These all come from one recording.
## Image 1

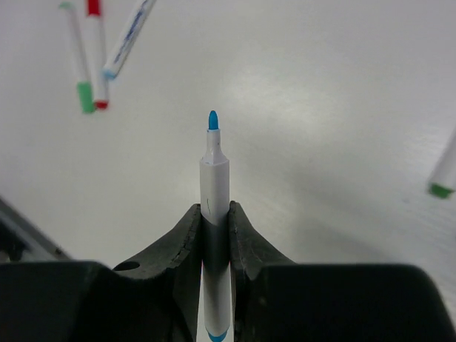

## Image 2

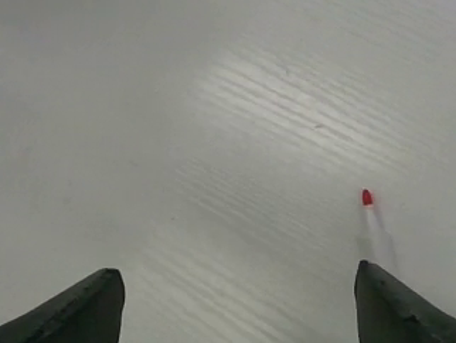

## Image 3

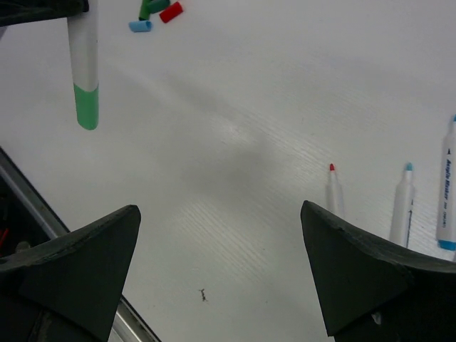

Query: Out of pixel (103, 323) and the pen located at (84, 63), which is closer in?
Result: Pixel (103, 323)
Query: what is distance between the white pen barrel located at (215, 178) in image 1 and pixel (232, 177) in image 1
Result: 0.119 meters
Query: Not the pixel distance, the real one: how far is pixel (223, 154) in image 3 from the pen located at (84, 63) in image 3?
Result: 0.187 meters
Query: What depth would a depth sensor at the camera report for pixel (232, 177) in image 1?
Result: 0.238 meters
